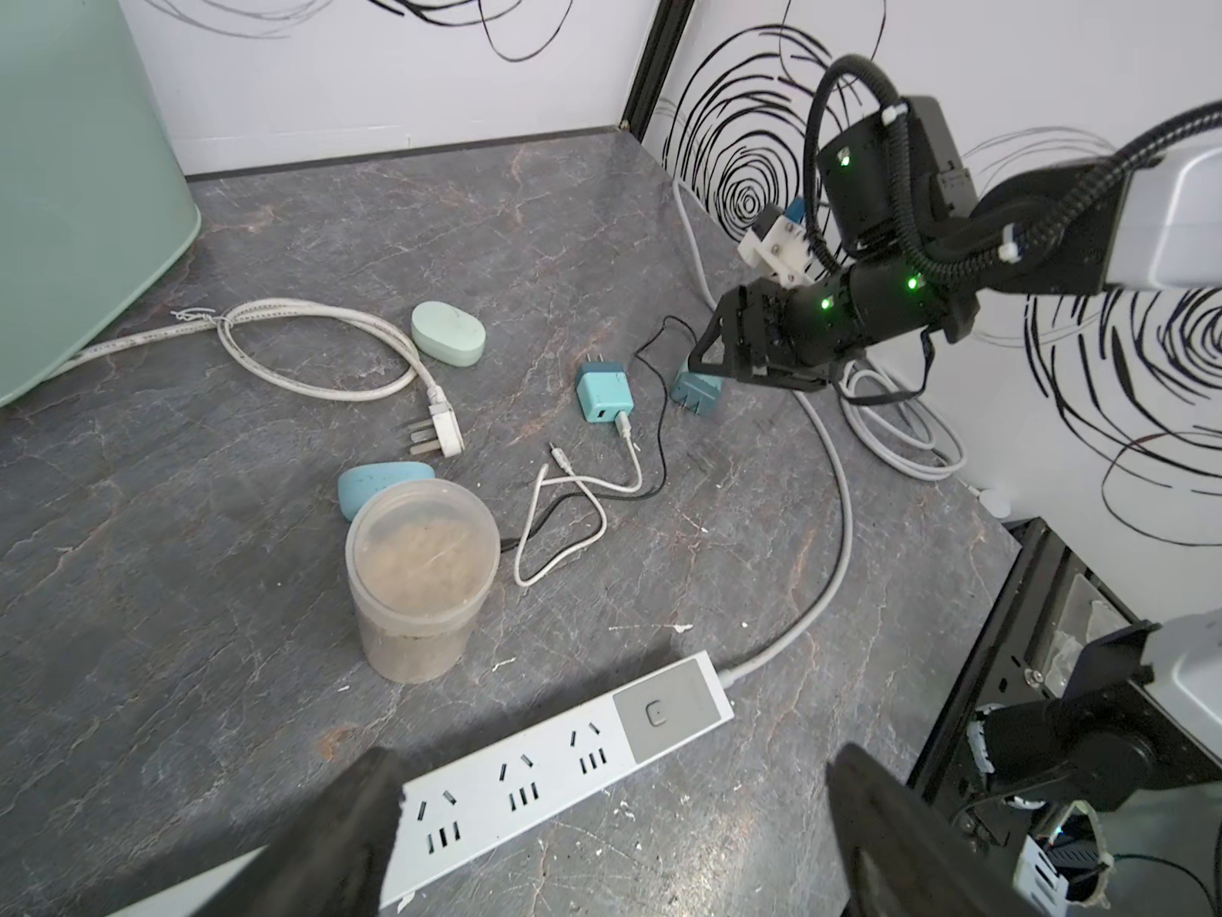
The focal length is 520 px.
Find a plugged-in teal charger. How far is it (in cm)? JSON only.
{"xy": [602, 387], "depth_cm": 44.5}
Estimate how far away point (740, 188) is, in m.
0.71
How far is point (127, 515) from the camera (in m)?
0.30
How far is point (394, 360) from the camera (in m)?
0.42
